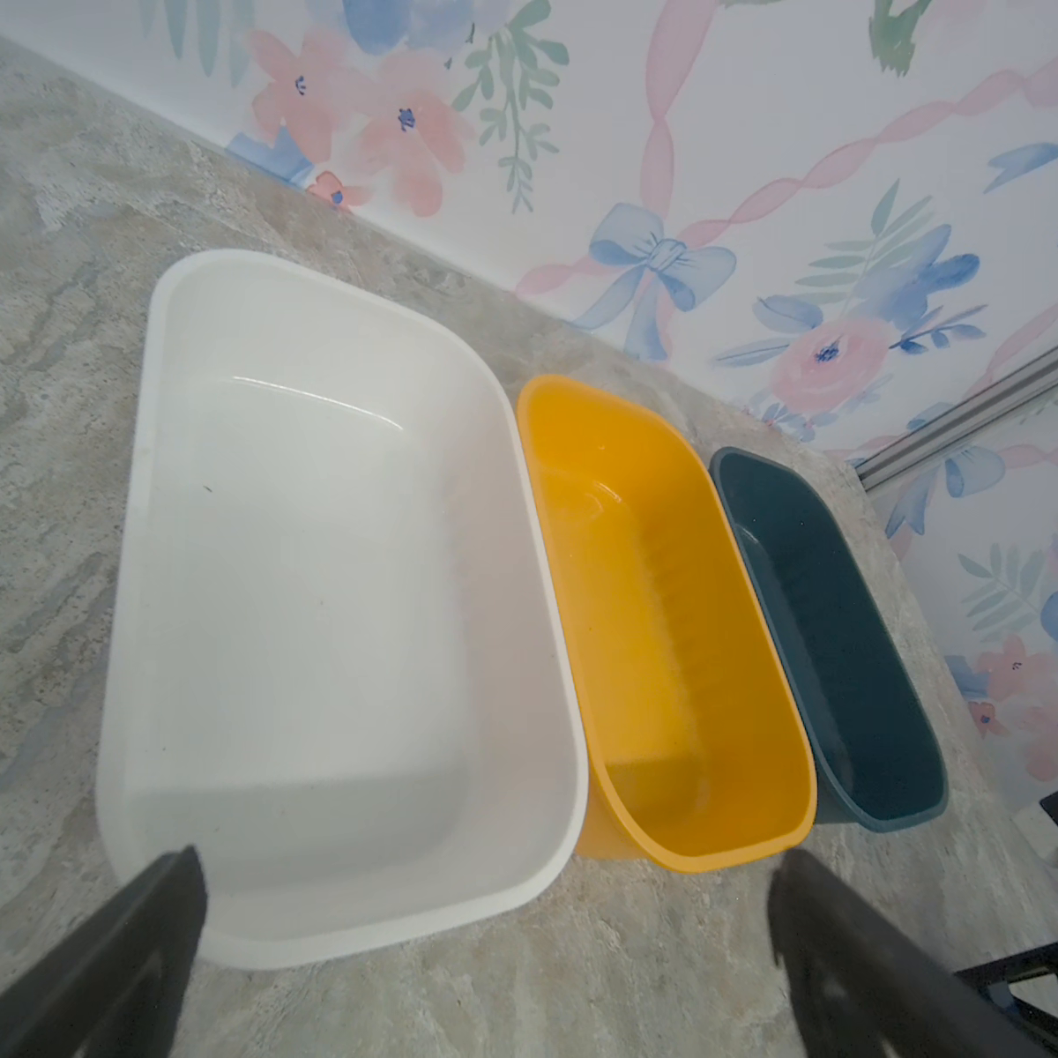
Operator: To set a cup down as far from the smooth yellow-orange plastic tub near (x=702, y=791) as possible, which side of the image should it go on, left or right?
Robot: Left.
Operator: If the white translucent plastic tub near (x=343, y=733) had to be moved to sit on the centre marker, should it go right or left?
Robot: Right.
